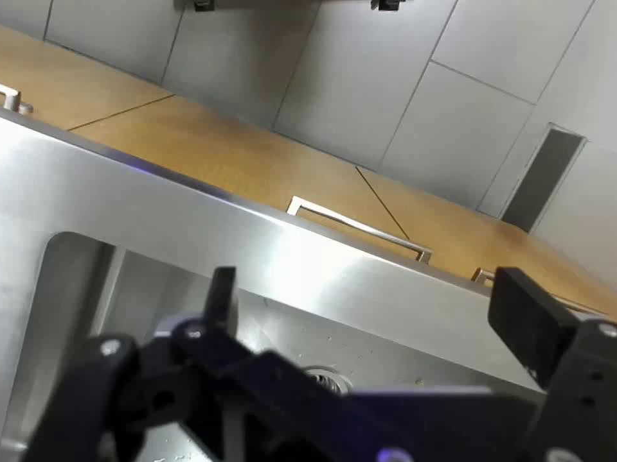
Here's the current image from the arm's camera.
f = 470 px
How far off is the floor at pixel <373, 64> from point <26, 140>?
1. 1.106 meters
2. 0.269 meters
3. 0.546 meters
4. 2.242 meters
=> 1
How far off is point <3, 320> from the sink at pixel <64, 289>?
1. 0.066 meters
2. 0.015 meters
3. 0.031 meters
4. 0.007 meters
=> 1
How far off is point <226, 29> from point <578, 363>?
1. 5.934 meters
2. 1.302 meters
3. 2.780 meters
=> 2
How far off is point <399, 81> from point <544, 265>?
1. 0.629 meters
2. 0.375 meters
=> 1
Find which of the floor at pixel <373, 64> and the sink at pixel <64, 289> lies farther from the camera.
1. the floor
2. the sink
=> 1
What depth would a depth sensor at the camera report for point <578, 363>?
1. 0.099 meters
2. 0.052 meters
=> 1
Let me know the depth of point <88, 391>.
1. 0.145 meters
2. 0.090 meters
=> 2
